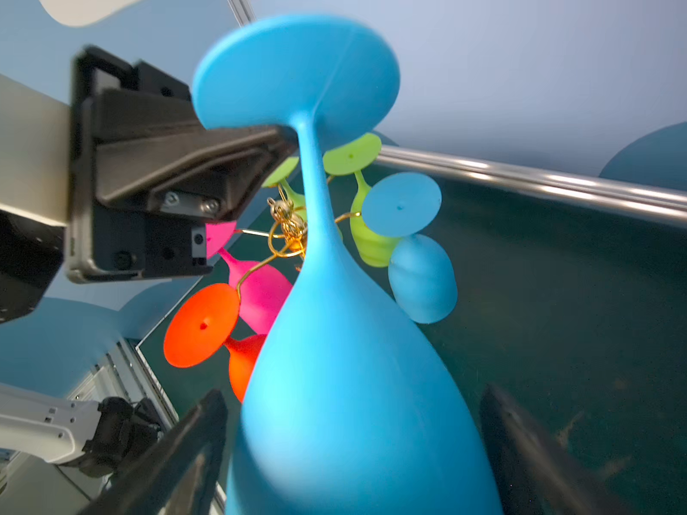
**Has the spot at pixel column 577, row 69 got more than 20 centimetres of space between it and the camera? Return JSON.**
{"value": true}

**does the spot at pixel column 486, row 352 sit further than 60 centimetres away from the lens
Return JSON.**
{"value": false}

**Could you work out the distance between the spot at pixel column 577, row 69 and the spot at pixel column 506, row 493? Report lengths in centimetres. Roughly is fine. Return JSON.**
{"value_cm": 54}

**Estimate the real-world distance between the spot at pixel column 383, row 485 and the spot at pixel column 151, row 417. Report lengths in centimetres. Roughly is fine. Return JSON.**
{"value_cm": 67}

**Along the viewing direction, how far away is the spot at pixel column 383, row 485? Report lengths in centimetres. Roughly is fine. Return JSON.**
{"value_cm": 6}

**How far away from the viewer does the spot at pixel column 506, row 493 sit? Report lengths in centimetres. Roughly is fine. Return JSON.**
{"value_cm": 8}

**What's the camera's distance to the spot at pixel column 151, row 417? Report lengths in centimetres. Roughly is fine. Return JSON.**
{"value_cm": 57}

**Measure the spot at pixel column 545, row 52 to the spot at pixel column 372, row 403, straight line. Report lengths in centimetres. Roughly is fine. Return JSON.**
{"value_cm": 55}

